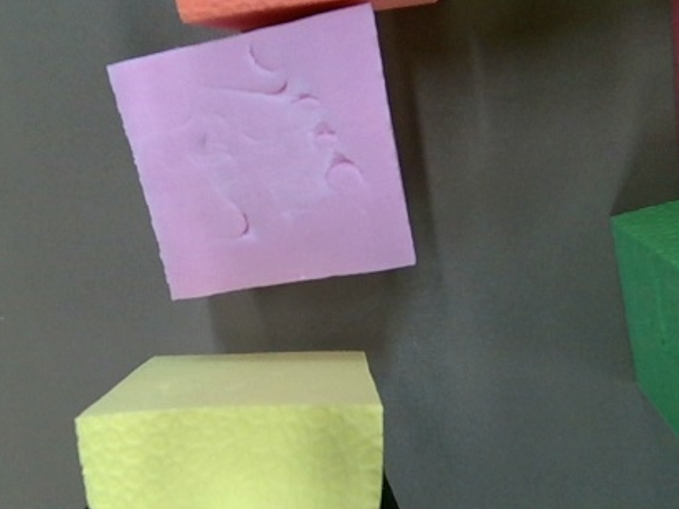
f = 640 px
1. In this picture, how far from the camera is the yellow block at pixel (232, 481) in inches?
4.7
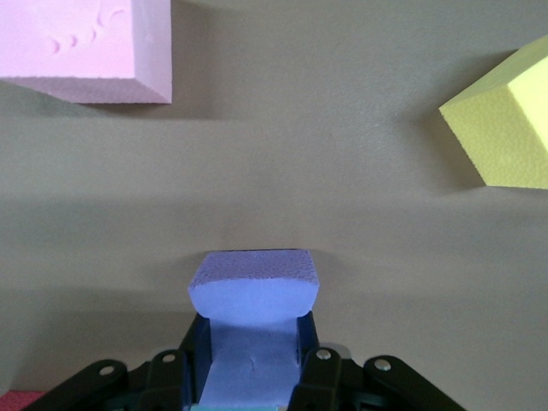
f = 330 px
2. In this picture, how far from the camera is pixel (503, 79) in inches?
6.2
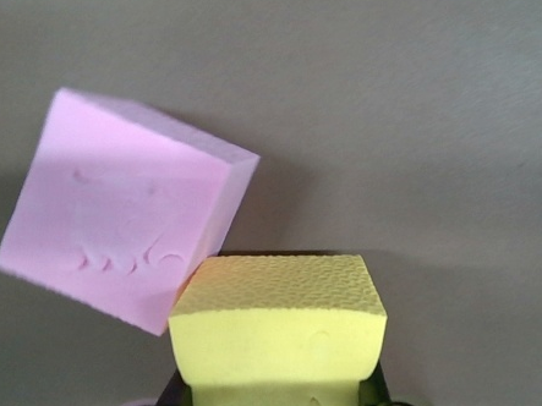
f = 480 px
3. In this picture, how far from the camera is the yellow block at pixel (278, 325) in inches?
5.1
